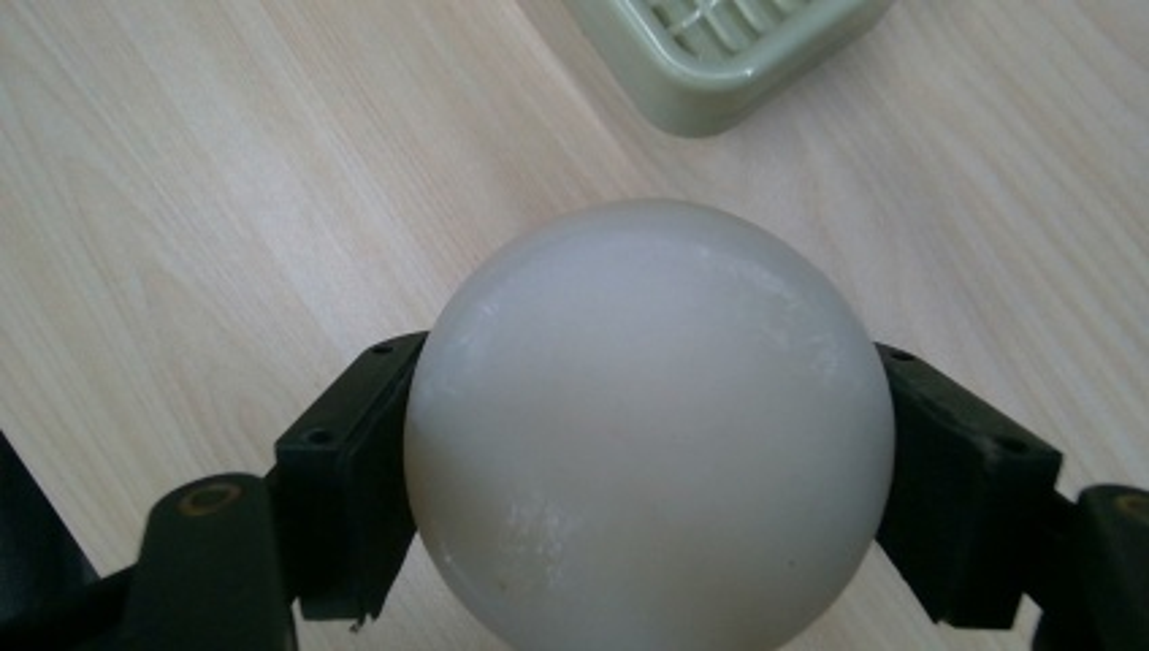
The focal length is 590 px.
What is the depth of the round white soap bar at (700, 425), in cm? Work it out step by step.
True span ≈ 6.4 cm
Edge pixels: (407, 425), (892, 425)
Span in the image = 892 - 407 = 485 px
Distance = focal length · true span / span in the image = 590 · 6.4 / 485 = 7.8 cm
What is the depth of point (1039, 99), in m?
0.17
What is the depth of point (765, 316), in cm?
7.2
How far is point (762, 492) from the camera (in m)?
0.07
